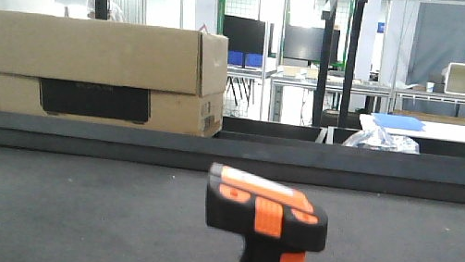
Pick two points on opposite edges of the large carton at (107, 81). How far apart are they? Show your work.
Real size ≈ 21.6 cm
Edges: (103, 122), (114, 23)
Size in pixels = √((114 - 103)² + (122 - 23)²) = 100 px
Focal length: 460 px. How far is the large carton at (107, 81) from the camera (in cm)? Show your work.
Distance = focal length · real size / size in pixels = 460 · 21.6 / 100 = 99.4 cm
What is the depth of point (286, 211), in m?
0.344
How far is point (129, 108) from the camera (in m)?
1.040
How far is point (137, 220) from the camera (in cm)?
72.5
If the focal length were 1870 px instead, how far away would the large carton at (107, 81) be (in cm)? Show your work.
Distance = focal length · real size / size in pixels = 1870 · 21.6 / 100 = 403.9 cm
